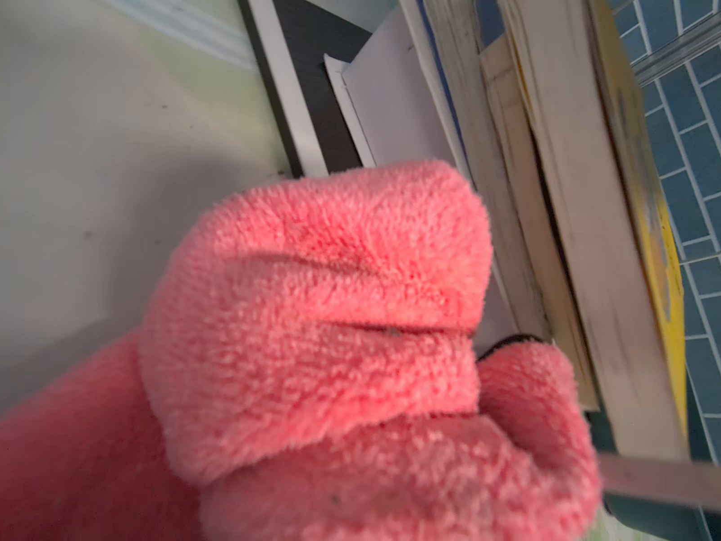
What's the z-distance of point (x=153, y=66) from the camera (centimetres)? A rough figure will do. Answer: About 11 centimetres
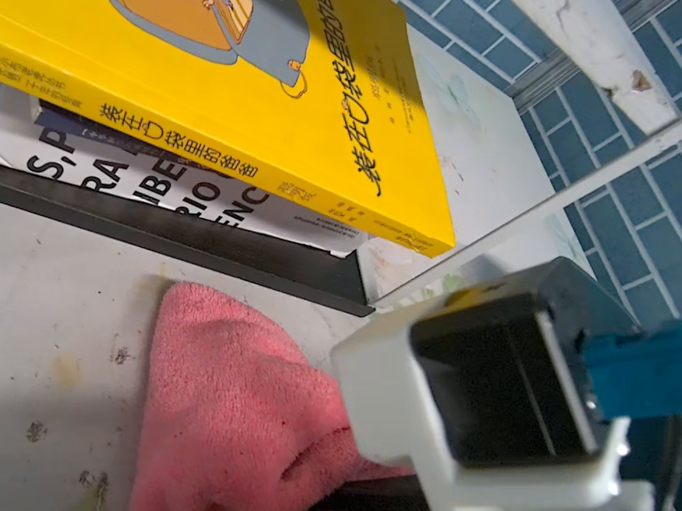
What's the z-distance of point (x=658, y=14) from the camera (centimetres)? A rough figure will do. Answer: About 81 centimetres
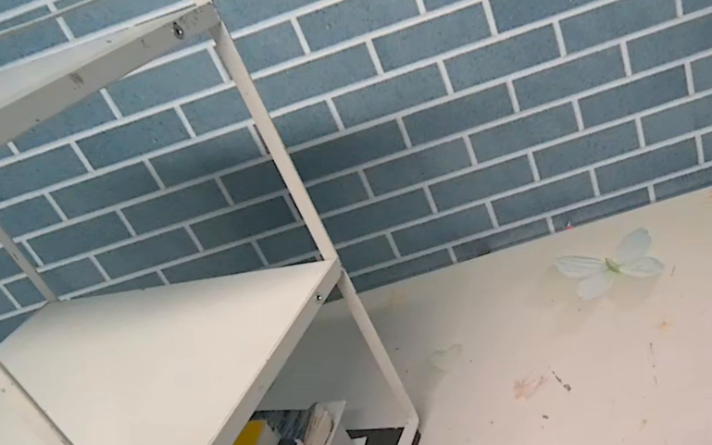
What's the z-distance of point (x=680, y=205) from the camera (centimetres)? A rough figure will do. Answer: About 62 centimetres
